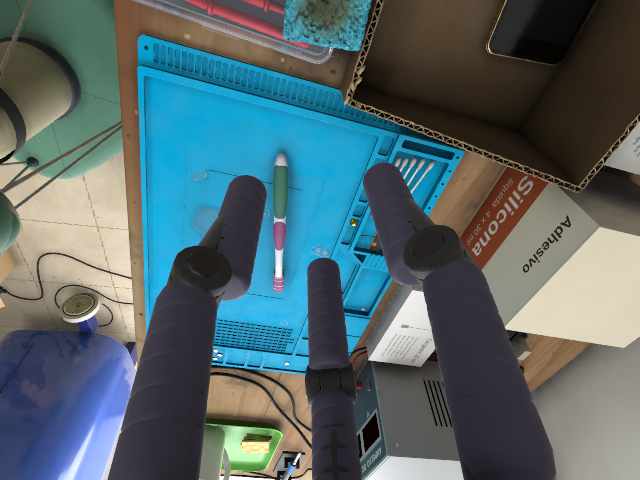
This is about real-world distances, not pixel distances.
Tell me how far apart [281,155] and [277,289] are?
0.582 ft

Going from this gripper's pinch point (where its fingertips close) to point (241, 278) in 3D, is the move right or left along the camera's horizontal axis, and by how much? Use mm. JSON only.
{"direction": "left", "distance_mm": 20}

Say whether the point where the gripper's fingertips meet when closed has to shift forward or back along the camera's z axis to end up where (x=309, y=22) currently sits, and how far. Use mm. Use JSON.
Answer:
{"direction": "forward", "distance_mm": 109}

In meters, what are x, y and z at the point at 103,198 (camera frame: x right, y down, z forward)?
(-0.743, -0.142, 1.242)

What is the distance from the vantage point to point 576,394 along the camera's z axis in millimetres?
614

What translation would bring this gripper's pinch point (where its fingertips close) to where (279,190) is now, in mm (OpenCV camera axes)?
(-40, -48, 231)

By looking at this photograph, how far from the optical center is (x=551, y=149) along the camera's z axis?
0.300 m

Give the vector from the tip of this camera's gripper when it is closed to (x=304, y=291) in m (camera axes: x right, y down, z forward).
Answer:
(-0.020, 0.070, 0.347)

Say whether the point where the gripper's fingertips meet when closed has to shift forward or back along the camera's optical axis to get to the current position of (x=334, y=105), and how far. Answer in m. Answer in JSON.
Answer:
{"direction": "forward", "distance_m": 0.196}

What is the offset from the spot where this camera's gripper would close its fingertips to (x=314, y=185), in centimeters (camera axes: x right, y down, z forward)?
(-0.5, -5.5, 24.6)

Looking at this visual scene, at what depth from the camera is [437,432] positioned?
0.498 meters

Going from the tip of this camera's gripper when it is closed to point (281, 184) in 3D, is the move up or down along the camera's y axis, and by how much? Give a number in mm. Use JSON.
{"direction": "up", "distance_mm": 53}

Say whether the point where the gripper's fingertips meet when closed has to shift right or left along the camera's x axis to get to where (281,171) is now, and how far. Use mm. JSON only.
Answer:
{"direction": "left", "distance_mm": 37}

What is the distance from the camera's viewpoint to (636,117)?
235 mm

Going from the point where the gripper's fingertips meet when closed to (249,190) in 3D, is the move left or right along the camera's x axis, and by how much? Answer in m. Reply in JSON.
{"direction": "left", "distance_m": 0.023}

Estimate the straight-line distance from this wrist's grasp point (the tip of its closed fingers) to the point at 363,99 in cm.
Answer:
19.7

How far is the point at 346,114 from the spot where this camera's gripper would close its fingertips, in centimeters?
23.0

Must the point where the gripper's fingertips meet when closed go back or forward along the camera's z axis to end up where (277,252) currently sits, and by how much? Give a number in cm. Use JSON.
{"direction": "forward", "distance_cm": 27.7}
